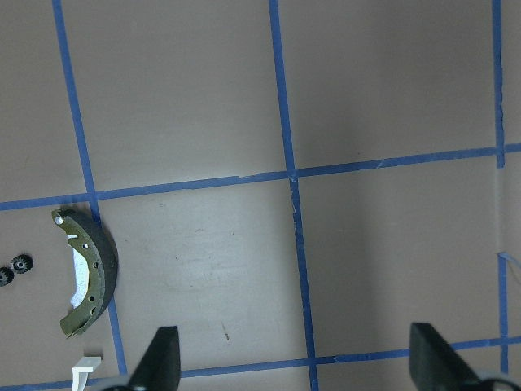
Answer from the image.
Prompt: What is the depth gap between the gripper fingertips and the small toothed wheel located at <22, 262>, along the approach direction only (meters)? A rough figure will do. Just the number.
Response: 0.29

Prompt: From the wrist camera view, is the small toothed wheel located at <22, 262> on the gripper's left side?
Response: yep

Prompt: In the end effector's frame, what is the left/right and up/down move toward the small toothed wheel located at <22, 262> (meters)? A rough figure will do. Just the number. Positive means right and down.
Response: -0.31, 0.06

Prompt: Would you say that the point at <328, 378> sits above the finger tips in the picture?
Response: nope

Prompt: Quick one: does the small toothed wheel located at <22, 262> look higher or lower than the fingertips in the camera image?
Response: higher

